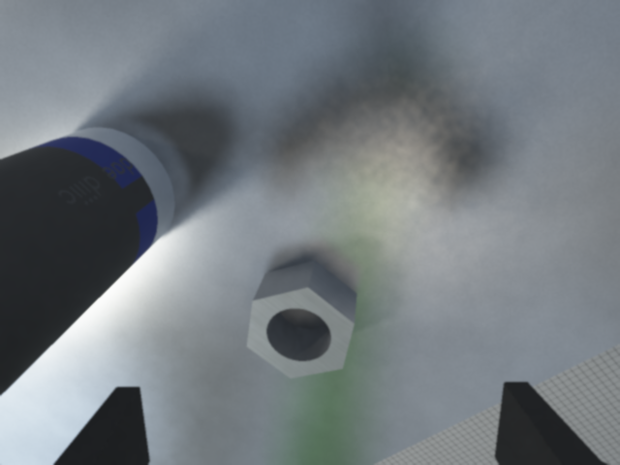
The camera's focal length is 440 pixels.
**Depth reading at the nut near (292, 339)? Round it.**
18 cm

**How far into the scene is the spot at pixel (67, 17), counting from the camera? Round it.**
15 cm

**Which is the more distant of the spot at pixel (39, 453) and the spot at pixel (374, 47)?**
the spot at pixel (39, 453)

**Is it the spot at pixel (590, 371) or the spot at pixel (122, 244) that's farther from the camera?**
the spot at pixel (590, 371)

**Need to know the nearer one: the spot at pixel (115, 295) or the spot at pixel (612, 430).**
the spot at pixel (115, 295)

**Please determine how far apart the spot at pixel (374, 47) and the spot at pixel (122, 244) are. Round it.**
10 cm

